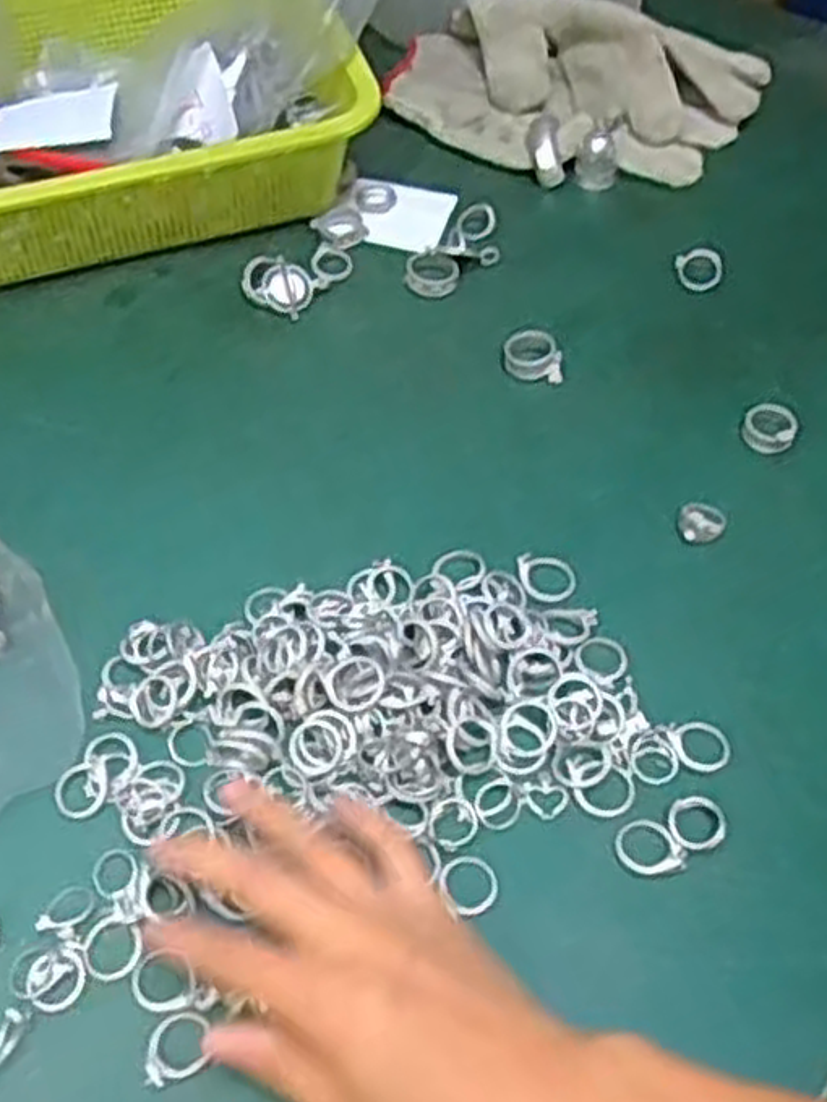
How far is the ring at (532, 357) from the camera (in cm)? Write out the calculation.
Edge pixels: (501, 358), (563, 358)
Physical size ~ 3.1 cm
Apparent size = 563 - 501 = 62 px
Focal length ~ 1160 px
Depth = focal length * physical size / apparent size = 1160 * 3.1 / 62 = 58.0 cm
